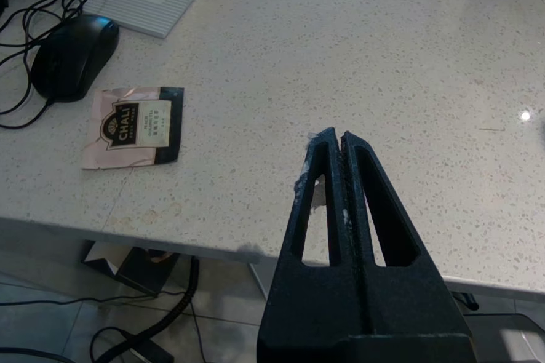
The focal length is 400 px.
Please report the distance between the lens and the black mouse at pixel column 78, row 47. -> 409 mm
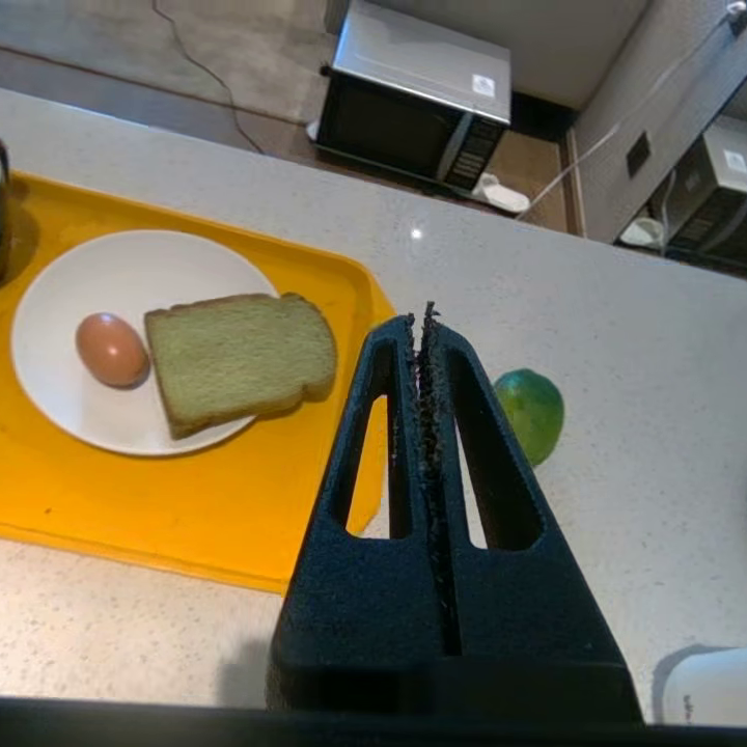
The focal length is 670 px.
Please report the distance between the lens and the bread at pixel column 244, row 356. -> 490 mm
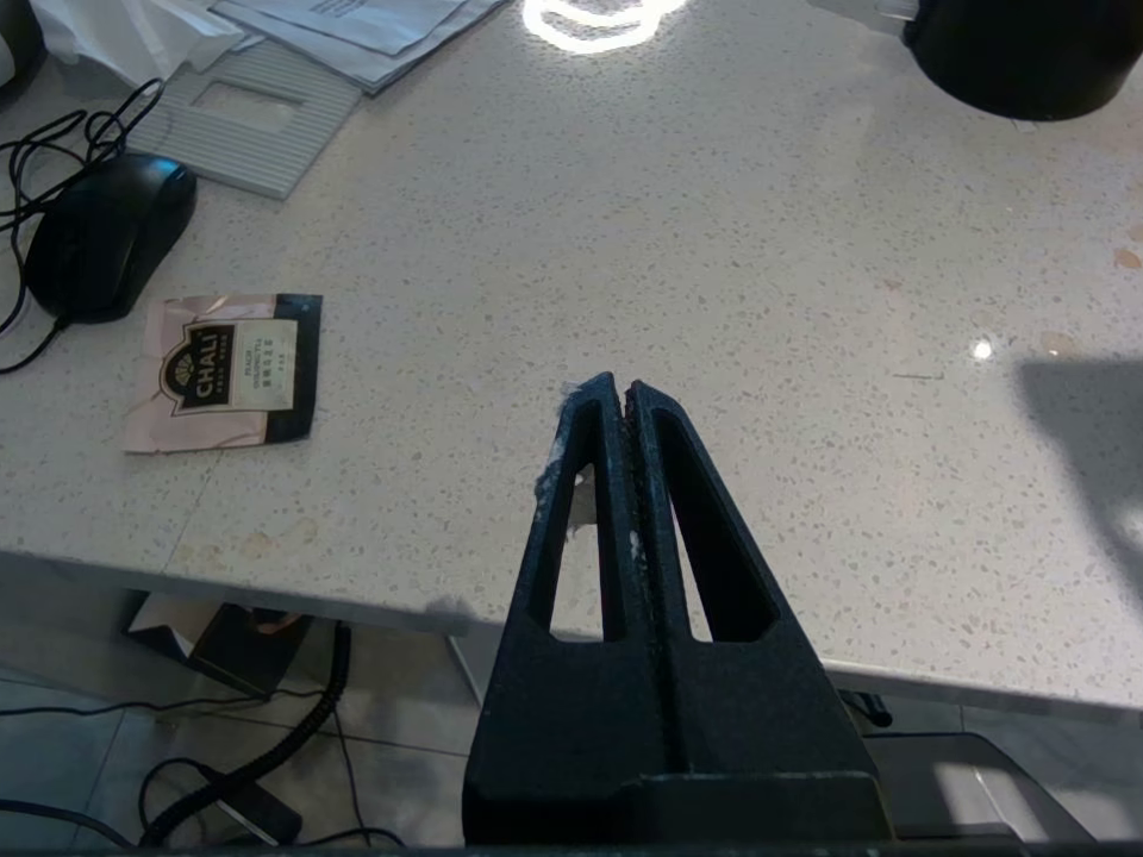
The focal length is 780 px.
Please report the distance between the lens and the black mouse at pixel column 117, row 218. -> 408 mm
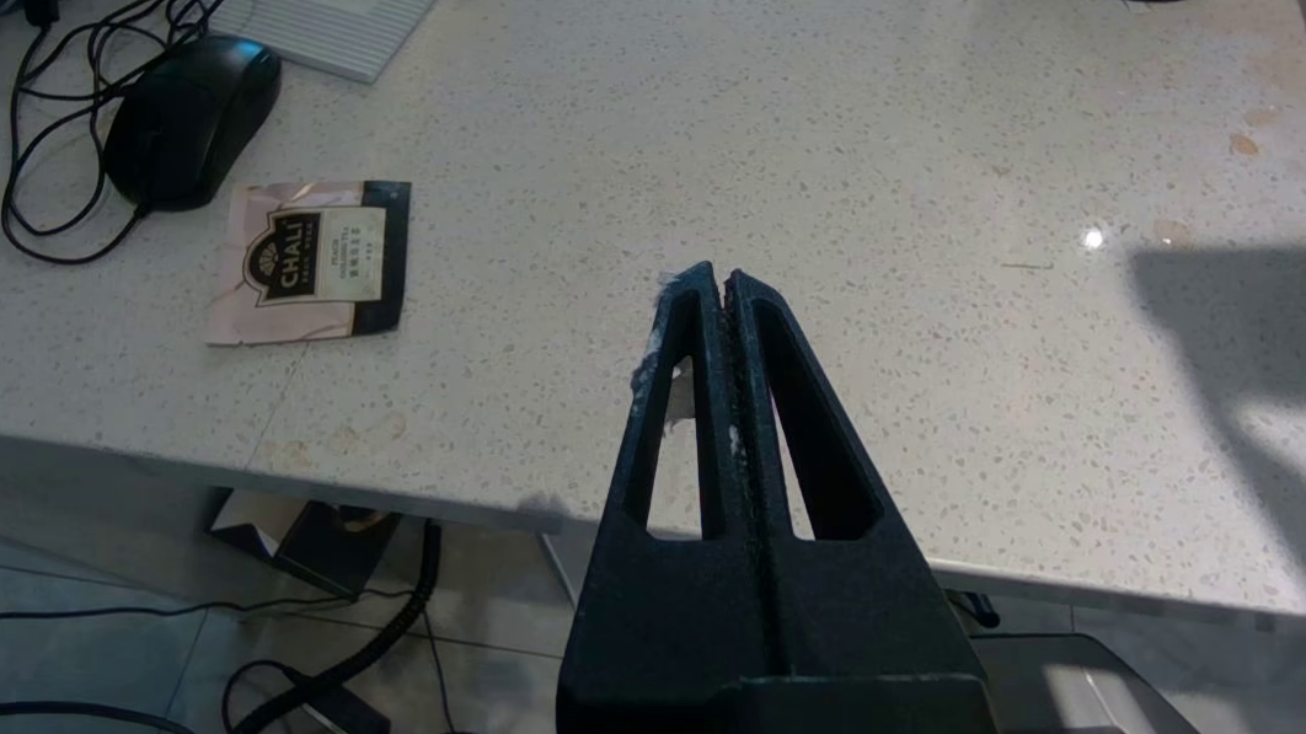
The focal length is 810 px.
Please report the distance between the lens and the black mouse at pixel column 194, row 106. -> 407 mm
